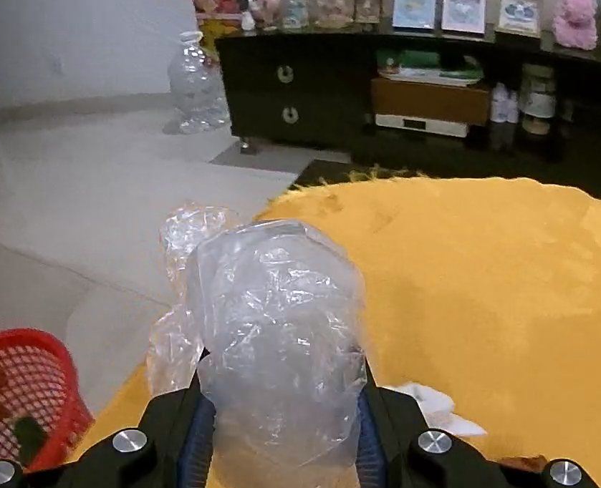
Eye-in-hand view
Q1. Need depth of point <380, 35> from the camera.
A1. 110.8 centimetres, roughly.

Q2. Guess how far point <234, 150> is from the lens.
A2. Roughly 159.1 centimetres.

Q3. What's the distance to point <460, 359> from the camera position?
A3. It's roughly 31.4 centimetres from the lens.

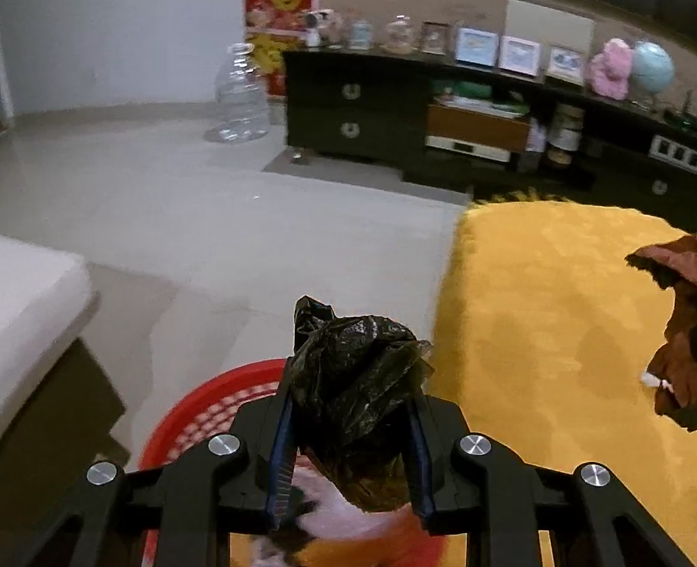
Q4. Need depth of point <205, 85> from the camera.
A4. 180.1 centimetres, roughly.

Q5. Guess how far point <605, 8> is from the lens.
A5. Roughly 105.6 centimetres.

Q6. What's the distance to point <45, 167> from the camera position?
A6. It's roughly 157.2 centimetres from the lens.

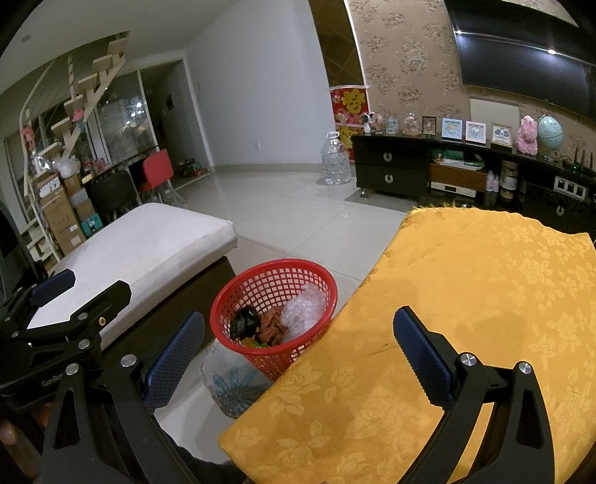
Q7. Need depth of point <449, 83> from the camera.
A7. 105.5 centimetres, roughly.

Q8. Guess how far point <122, 279> is from the lens.
A8. Roughly 45.4 centimetres.

Q9. What's the distance to point <428, 160> from the camera position?
A9. It's roughly 114.1 centimetres from the lens.

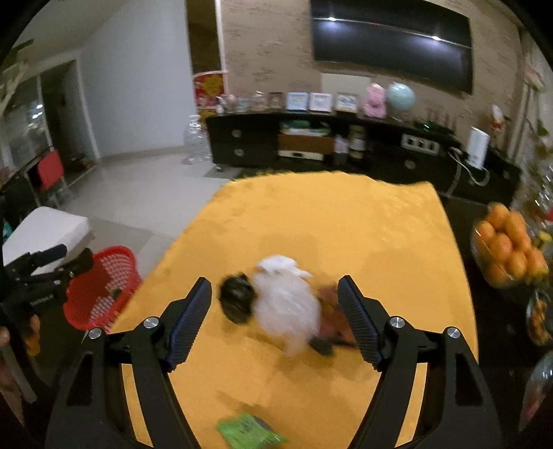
Q10. Need depth of point <121, 337> from the camera.
A10. 6.3 centimetres, roughly.

Q11. Guess how far point <142, 232> is from the lens.
A11. Roughly 104.8 centimetres.

Q12. What's the distance to point <446, 277> from the camera position?
A12. It's roughly 26.6 centimetres from the lens.

